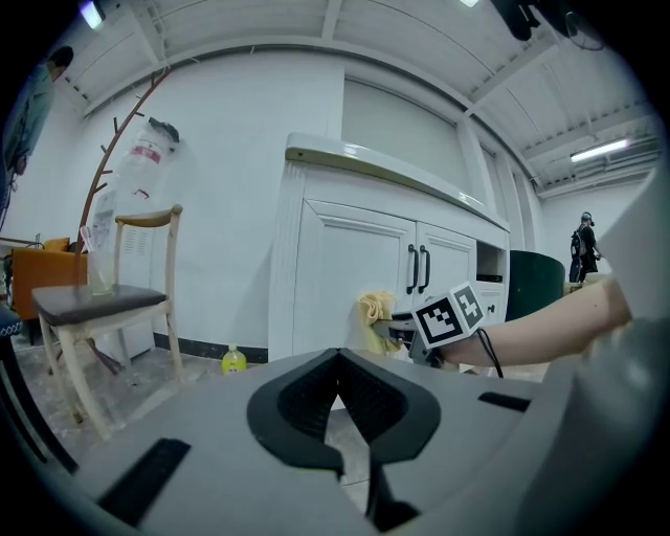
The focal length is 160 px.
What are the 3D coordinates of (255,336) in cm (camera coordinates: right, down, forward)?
(-39.9, 34.8, 73.5)

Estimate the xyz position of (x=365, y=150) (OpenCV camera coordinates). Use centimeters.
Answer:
(7.4, -27.2, 30.8)

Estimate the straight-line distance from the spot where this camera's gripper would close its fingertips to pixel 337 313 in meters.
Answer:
0.224

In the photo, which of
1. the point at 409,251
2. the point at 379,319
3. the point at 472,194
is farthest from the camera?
the point at 472,194

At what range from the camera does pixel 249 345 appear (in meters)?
0.725

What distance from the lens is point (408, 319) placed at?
0.307 m

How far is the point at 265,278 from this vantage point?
749 millimetres

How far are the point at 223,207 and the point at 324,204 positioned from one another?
0.700 meters

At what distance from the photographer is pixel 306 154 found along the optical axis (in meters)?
0.289

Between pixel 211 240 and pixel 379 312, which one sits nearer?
pixel 379 312

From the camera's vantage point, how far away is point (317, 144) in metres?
0.280

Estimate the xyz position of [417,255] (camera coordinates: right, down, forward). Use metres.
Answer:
(0.208, -0.033, 0.367)

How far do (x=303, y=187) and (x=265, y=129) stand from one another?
0.895m

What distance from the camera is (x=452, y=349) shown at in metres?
0.191

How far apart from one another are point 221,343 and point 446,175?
7.369ft

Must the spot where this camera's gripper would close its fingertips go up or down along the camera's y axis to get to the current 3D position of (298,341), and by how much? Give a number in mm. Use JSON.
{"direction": "down", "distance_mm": 99}

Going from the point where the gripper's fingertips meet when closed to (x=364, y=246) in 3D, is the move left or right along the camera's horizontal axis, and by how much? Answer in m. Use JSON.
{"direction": "right", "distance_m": 0.062}

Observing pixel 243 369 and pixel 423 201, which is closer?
pixel 423 201

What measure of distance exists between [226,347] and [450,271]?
1.044m

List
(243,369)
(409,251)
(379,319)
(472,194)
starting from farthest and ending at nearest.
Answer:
(472,194) > (243,369) > (409,251) > (379,319)

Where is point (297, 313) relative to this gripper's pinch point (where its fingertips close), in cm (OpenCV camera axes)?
(-8.0, 3.7, 20.0)

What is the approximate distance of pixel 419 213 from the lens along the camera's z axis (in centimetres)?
37.8

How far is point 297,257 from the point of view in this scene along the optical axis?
12.24 inches

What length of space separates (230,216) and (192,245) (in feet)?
0.871

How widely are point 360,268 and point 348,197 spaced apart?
6.37 inches

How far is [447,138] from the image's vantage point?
130.5 centimetres

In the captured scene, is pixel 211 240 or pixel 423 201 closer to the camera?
pixel 423 201
